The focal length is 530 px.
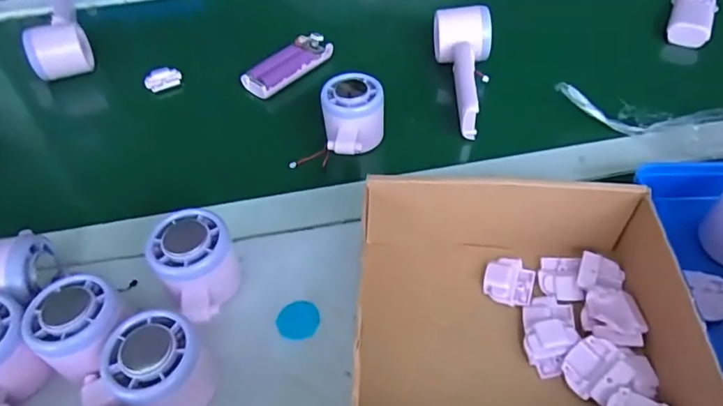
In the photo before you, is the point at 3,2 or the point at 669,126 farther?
the point at 3,2

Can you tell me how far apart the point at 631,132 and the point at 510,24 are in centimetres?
46.2

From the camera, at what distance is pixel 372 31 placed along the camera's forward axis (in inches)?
34.37

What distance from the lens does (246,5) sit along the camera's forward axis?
0.79 m

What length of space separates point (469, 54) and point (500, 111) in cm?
40.8

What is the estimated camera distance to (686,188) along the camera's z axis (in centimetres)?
39.4

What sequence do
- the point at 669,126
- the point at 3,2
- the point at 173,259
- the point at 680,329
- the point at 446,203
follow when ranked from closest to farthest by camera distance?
the point at 680,329 < the point at 173,259 < the point at 446,203 < the point at 669,126 < the point at 3,2

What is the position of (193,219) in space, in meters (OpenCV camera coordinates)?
(-0.117, 0.011, 0.366)

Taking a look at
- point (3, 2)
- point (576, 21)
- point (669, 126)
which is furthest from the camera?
point (576, 21)

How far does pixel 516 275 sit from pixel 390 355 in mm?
118

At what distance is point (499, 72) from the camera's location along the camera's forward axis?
0.89 m

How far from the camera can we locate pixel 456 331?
35.4 centimetres

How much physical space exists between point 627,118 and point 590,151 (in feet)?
0.18

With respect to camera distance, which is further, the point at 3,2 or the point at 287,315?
the point at 3,2

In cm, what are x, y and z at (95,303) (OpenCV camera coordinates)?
(-16.4, 6.2, 32.4)

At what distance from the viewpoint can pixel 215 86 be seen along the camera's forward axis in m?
0.85

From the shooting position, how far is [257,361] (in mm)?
347

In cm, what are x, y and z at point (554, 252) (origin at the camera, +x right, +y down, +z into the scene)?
(14.7, 3.7, 40.0)

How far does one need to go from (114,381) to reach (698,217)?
41.5 cm

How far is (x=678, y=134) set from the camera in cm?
46.4

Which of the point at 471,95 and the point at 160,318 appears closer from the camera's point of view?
the point at 160,318

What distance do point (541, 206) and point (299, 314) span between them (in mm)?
199

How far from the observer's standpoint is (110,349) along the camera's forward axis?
30.6 centimetres
